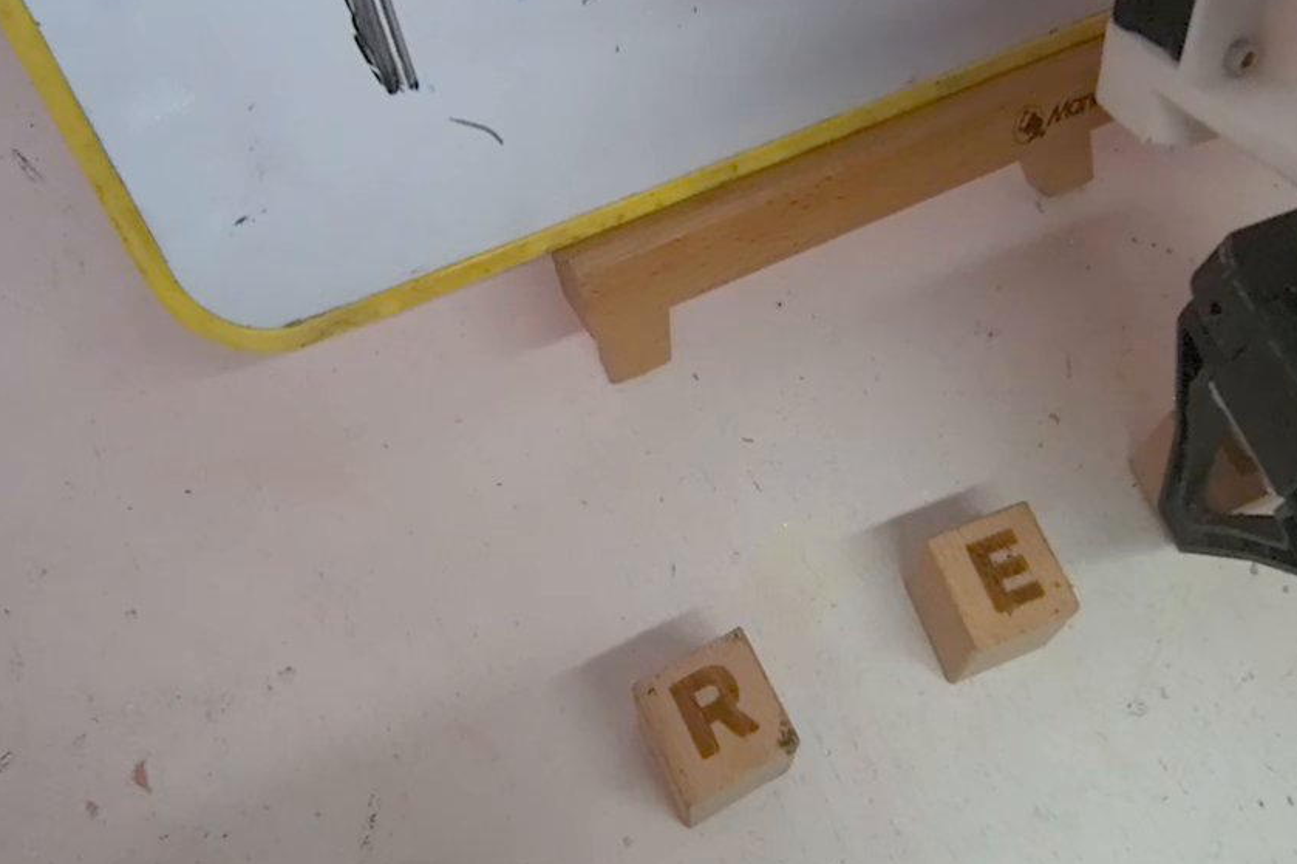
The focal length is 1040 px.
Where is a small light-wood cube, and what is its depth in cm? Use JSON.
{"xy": [724, 741], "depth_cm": 23.6}
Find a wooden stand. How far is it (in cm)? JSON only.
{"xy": [1022, 122], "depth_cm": 28.6}
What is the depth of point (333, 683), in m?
0.267
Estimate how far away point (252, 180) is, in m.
0.227
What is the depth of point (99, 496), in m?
0.285
